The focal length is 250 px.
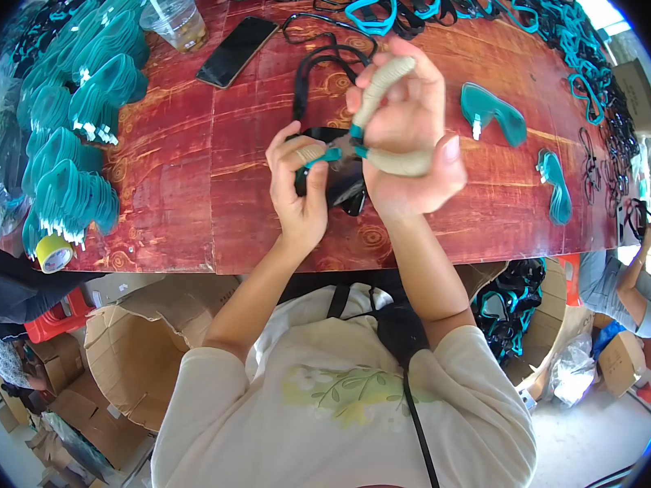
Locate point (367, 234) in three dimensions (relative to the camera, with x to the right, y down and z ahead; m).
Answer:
(0.060, -0.013, 0.358)

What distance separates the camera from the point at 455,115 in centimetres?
34.3

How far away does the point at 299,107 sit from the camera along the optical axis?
0.940 feet

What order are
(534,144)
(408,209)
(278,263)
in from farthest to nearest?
1. (534,144)
2. (278,263)
3. (408,209)

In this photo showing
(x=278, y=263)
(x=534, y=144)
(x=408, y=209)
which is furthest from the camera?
(x=534, y=144)

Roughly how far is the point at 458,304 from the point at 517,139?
1.066 ft

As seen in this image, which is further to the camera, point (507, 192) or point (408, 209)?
point (507, 192)

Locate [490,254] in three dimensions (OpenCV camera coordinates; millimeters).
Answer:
(292, 17, 371)

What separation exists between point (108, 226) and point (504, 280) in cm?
101.0

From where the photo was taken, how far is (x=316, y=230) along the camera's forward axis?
271 millimetres

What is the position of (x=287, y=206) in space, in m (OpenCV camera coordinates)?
(-0.038, -0.037, 0.247)

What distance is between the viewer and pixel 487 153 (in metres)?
0.353

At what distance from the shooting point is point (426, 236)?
0.767 ft

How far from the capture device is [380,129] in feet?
0.613

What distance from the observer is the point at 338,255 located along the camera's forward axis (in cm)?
36.2

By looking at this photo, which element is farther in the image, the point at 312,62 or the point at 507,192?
the point at 507,192

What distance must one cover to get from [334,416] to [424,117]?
0.261m

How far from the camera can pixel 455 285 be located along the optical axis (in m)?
0.282

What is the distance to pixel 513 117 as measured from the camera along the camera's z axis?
1.043ft

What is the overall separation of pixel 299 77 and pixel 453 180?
0.276 m

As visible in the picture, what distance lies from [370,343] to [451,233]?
0.705ft

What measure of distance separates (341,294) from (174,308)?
0.476m
